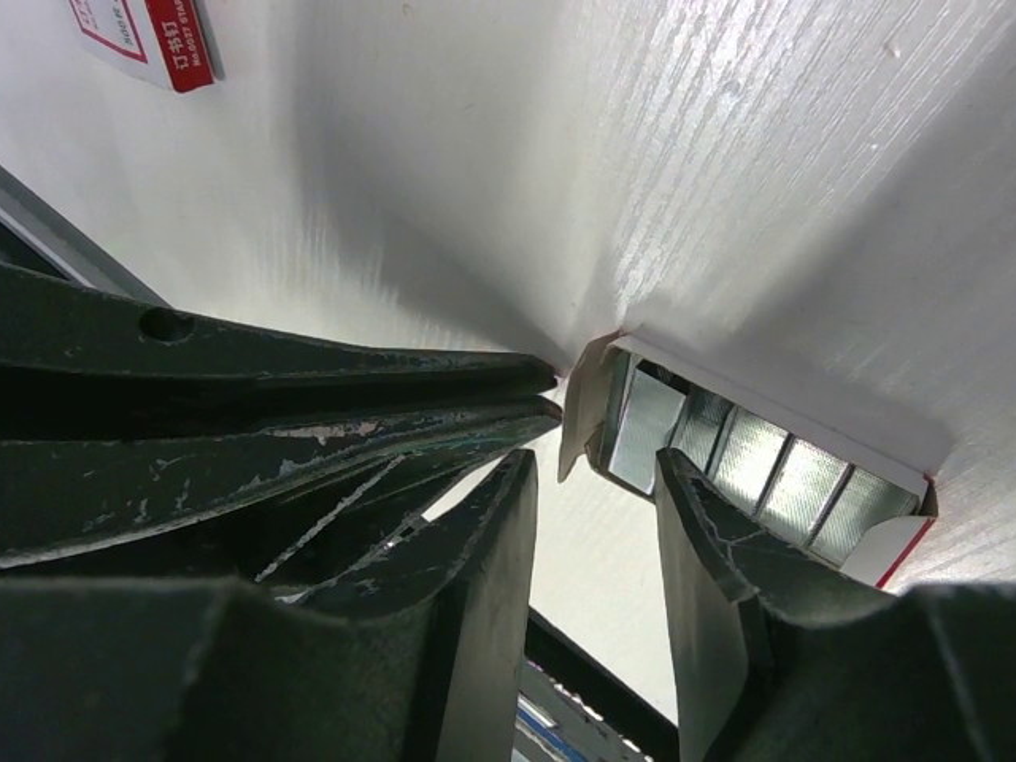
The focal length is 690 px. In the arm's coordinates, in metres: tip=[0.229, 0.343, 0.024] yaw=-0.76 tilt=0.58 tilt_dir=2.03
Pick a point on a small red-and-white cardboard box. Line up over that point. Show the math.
Small red-and-white cardboard box: at (140, 32)
Where the gripper would land: (622, 426)
Error right in the image ≈ -0.125 m
Error up in the image ≈ 0.070 m
Image right, in the arm's axes = (cos(yaw), sin(yaw)) = (cos(-0.76), sin(-0.76)) = (0.725, -0.689)
Image up, in the arm's axes = (-sin(yaw), cos(yaw)) = (0.689, 0.725)
Move = error right · image right + error up · image up = -0.125 · (0.725, -0.689) + 0.070 · (0.689, 0.725) = (-0.042, 0.137) m
Target = tip + move = (0.229, 0.343) + (-0.042, 0.137) = (0.187, 0.480) m
Length of the move = √((-0.042)² + 0.137²) = 0.143 m
Lined up before the move (within 0.02 m)? 0.143 ≥ 0.02, so no
